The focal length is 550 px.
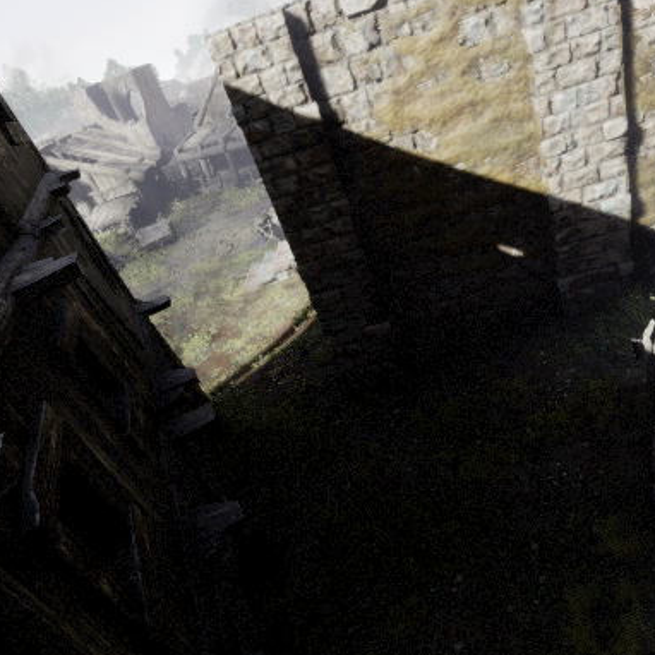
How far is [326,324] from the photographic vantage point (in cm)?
1126

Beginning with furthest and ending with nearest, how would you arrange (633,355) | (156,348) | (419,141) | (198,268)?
(198,268) → (156,348) → (419,141) → (633,355)

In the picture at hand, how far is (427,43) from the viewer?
28.7ft

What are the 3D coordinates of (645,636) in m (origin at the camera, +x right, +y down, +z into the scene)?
(3.12, 3.04, 5.13)

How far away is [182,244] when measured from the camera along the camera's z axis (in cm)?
2870

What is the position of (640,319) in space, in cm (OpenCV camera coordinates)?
(520, -12, 892)

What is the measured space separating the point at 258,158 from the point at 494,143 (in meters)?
4.07

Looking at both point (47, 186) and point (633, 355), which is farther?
point (47, 186)

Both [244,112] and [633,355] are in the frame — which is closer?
[633,355]

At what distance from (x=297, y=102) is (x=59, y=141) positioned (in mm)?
33268

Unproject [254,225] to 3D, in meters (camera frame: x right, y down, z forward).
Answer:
(-3.51, -4.94, 27.29)

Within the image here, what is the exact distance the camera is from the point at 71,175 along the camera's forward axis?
9.83m

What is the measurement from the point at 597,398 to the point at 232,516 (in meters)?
6.13

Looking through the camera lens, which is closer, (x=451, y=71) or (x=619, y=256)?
(x=451, y=71)

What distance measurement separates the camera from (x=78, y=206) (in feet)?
118

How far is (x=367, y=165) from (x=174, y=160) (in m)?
43.5

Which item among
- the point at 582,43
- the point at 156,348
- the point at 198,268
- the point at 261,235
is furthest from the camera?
the point at 261,235

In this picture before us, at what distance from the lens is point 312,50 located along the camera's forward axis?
29.4 feet

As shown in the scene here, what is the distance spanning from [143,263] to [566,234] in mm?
22711

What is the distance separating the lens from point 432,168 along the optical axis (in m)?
9.73

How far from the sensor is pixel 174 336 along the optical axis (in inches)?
799

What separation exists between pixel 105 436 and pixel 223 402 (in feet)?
32.8

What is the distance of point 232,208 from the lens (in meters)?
30.9
